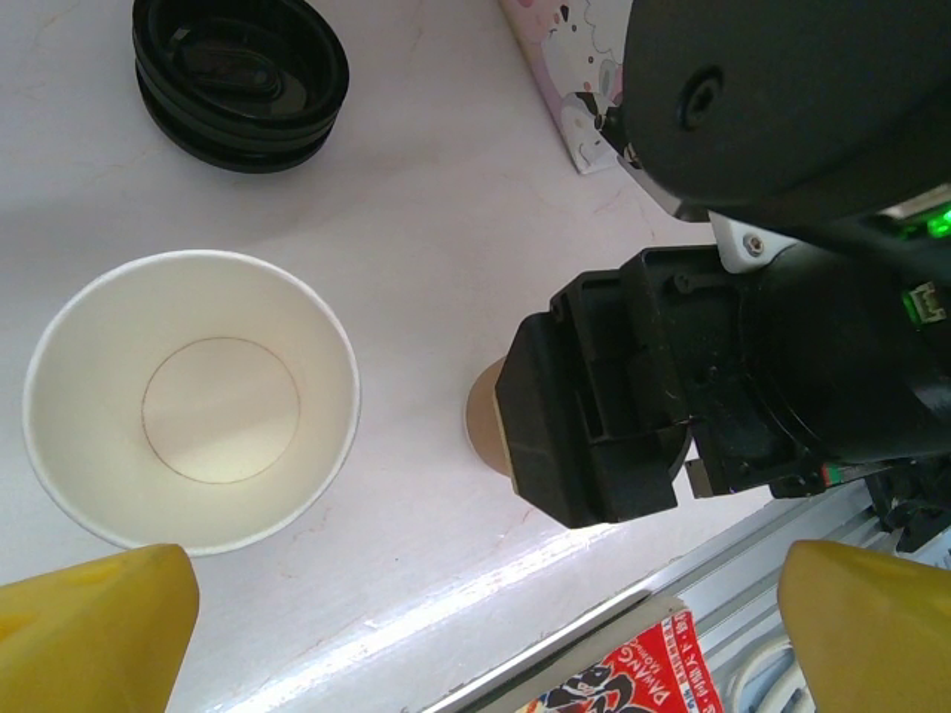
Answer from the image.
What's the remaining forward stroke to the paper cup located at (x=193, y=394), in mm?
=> Approximately 144 millimetres.
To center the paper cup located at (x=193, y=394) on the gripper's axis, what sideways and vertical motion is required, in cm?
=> Shift 12.2 centimetres to the left and 4.9 centimetres down.
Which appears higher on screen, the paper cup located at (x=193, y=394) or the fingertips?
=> The paper cup located at (x=193, y=394) is higher in the image.
